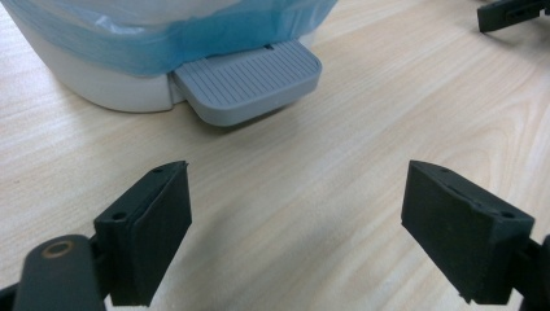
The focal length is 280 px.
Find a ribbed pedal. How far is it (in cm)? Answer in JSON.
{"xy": [249, 80], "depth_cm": 13.1}
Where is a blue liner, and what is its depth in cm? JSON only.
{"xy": [162, 33], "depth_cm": 10.6}
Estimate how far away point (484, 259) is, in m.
0.06
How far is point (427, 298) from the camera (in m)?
0.12
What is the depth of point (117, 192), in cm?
12.2
